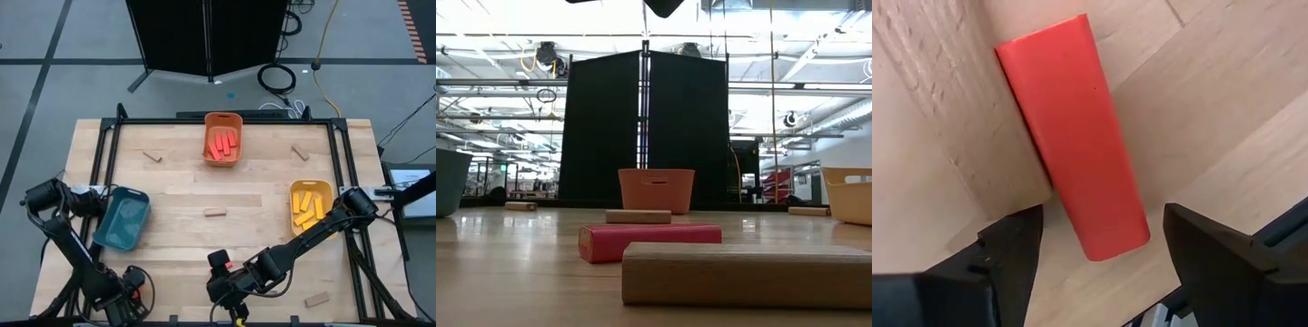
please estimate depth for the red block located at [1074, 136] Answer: about 7.8 cm
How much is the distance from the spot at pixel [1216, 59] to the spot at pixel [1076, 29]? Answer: about 4.6 cm
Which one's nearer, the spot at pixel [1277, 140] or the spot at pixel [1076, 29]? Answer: the spot at pixel [1076, 29]
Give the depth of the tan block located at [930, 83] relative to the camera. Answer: about 7.3 cm
